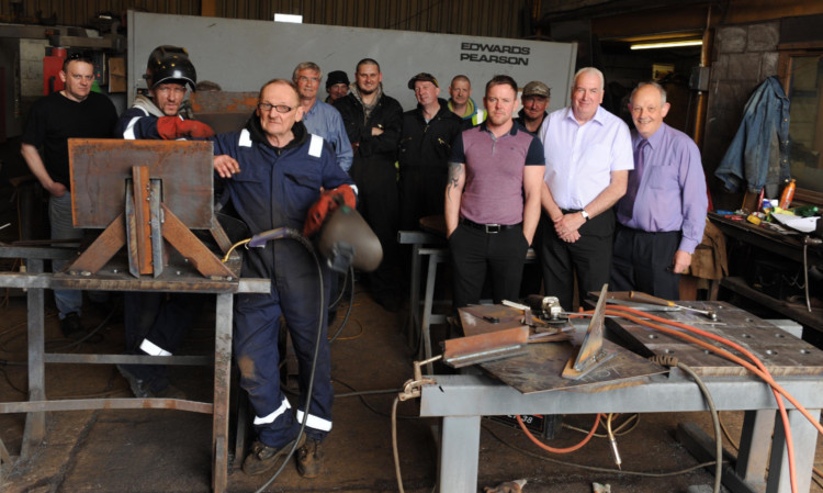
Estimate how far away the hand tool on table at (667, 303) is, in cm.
259.4
